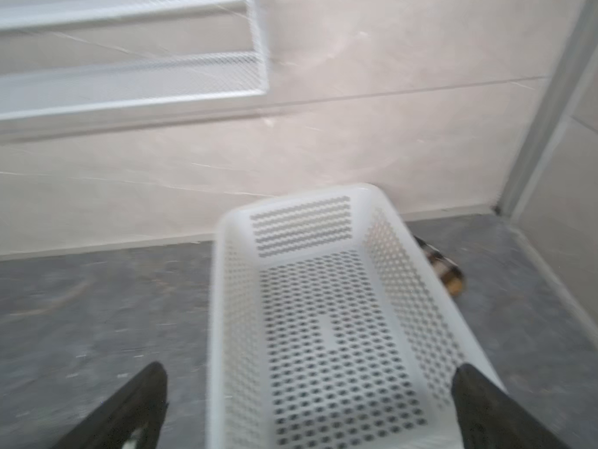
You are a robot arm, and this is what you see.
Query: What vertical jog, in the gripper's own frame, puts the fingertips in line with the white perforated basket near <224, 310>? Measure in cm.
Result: It's 16.5 cm down.
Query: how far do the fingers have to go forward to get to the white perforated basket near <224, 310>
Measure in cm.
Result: 19.4 cm along the approach axis.
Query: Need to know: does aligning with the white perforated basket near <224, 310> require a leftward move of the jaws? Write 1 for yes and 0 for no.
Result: 1
